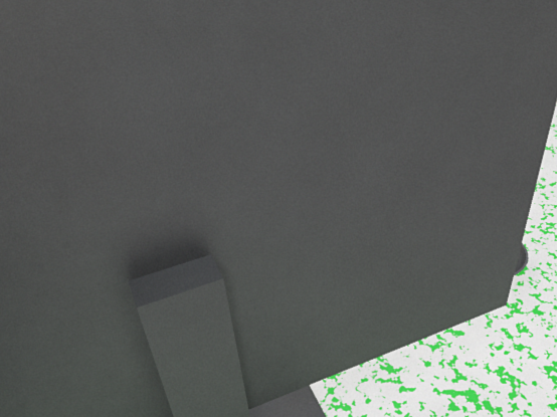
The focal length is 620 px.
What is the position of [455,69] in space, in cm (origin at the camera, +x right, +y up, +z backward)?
(11.5, 9.0, -40.2)

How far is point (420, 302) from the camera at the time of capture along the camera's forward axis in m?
0.539

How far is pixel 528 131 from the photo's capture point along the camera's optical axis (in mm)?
463

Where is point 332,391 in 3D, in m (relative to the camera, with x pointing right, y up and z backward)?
(0.057, -0.192, -0.646)

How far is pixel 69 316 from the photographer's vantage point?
15.73 inches

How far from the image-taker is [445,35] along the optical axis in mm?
383

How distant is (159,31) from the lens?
31.7 cm

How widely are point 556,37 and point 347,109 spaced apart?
16.0 cm

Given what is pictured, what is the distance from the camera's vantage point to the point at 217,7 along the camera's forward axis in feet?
1.052

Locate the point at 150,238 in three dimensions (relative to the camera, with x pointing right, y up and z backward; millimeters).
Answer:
(-78, -19, -388)

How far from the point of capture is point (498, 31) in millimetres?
397

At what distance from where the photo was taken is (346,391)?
645mm

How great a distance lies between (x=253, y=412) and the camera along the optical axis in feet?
2.046
